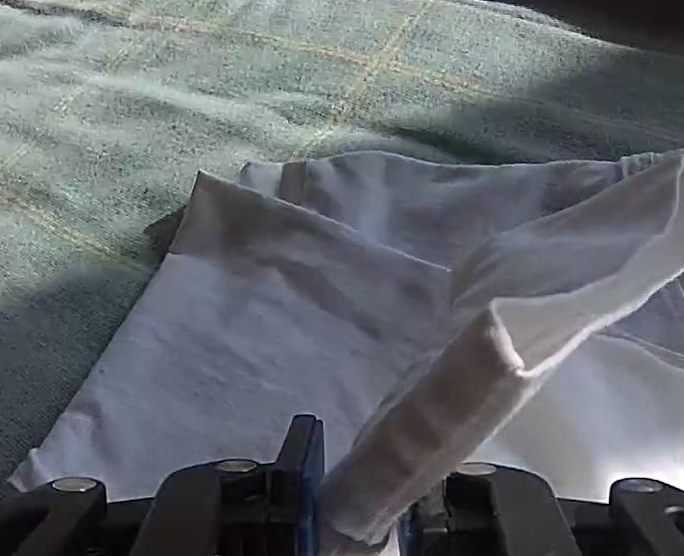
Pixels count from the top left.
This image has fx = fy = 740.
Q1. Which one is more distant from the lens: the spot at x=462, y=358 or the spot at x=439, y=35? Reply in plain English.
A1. Between the spot at x=462, y=358 and the spot at x=439, y=35, the object deeper in the scene is the spot at x=439, y=35.

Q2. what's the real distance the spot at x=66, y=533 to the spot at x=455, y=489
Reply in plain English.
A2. The 3D distance between the spot at x=66, y=533 and the spot at x=455, y=489 comes to 50 millimeters.

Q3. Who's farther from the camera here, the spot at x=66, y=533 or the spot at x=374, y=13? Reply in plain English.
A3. Between the spot at x=374, y=13 and the spot at x=66, y=533, the one that lies farther from the camera is the spot at x=374, y=13.

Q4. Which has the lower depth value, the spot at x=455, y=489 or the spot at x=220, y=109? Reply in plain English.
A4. In the depth comparison of the spot at x=455, y=489 and the spot at x=220, y=109, the closer one is the spot at x=455, y=489.

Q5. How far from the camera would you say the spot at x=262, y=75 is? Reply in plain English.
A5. The picture puts the spot at x=262, y=75 at a depth of 358 millimeters.

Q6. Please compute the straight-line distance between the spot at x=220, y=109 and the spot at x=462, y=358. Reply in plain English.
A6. Straight-line distance, the spot at x=220, y=109 to the spot at x=462, y=358: 282 millimeters.

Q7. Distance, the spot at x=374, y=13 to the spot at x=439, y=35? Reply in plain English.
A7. Taking depth into account, the spot at x=374, y=13 and the spot at x=439, y=35 are 43 millimeters apart.

